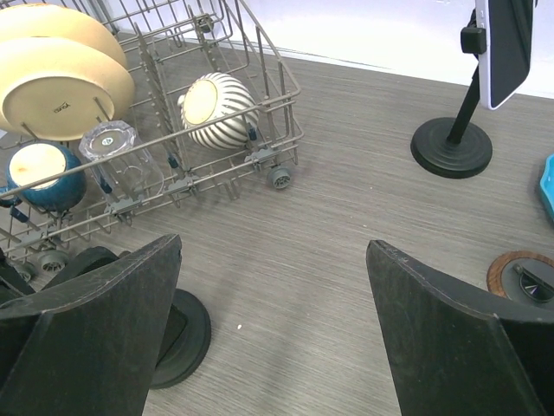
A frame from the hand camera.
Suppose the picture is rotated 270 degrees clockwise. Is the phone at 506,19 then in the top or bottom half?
top
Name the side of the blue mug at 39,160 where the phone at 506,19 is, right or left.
right
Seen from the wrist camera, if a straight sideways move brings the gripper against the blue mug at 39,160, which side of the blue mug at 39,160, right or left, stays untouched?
left
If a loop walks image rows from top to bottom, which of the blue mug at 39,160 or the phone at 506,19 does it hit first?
the phone
